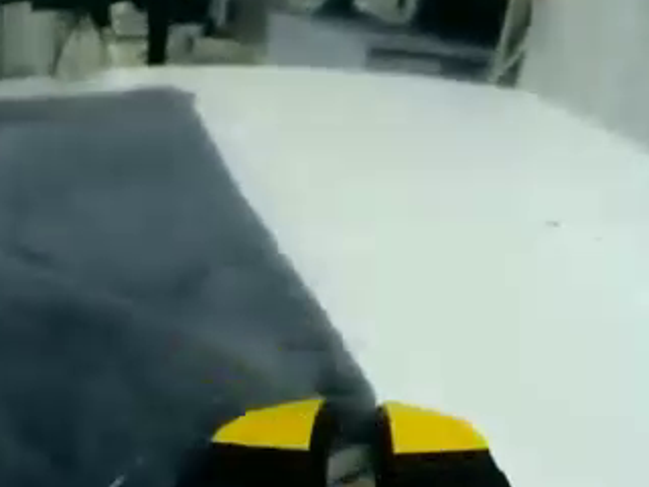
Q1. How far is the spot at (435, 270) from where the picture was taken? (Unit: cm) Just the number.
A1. 21.3

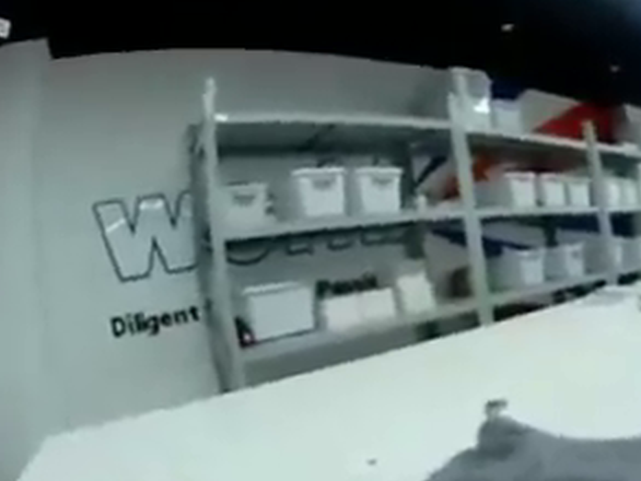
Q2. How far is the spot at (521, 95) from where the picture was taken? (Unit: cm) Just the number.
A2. 395.7

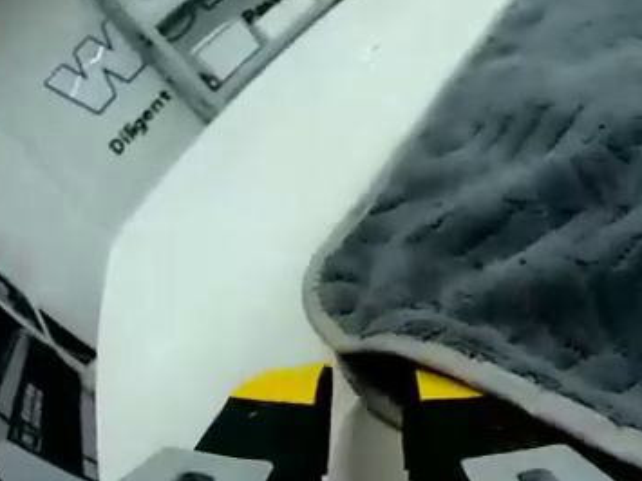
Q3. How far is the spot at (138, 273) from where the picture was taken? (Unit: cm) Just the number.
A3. 47.5

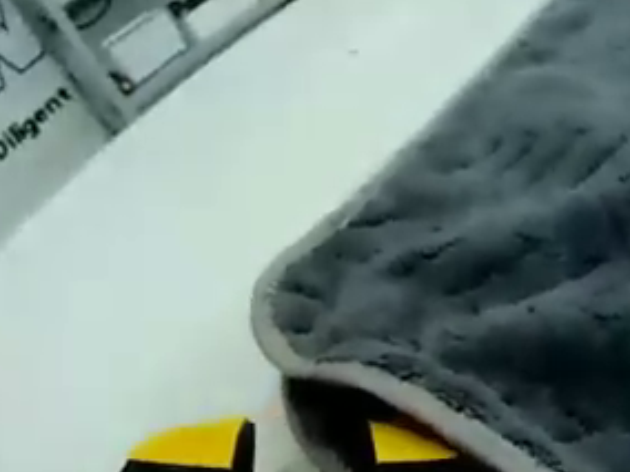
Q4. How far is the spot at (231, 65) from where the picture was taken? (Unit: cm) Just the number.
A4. 74.5

